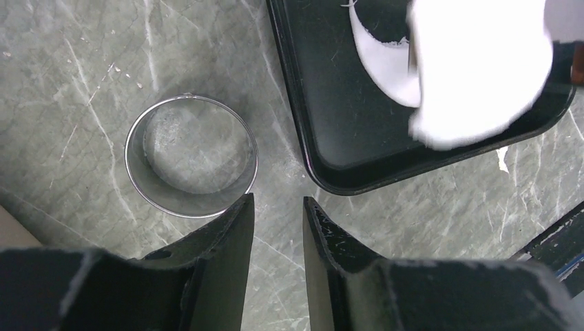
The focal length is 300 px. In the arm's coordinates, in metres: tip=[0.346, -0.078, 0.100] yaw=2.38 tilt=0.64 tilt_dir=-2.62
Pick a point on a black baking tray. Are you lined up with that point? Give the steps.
Black baking tray: pixel (361, 154)
Where the gripper would land if lowered straight down: (260, 158)
Error right in the image ~ 0.086 m
Error up in the image ~ 0.000 m
Image right, in the arm's axes = (cos(yaw), sin(yaw)) = (cos(2.38), sin(2.38)) = (-0.724, 0.690)
Image up, in the arm's axes = (-sin(yaw), cos(yaw)) = (-0.690, -0.724)
Move = error right * image right + error up * image up = 0.086 * (-0.724, 0.690) + 0.000 * (-0.690, -0.724) = (-0.062, 0.059) m
New position = tip + move = (0.346, -0.078) + (-0.062, 0.059) = (0.284, -0.019) m
Length of the move = sqrt((-0.062)**2 + 0.059**2) = 0.086 m
Lined up (within 0.02 m)? 0.086 >= 0.02, so no
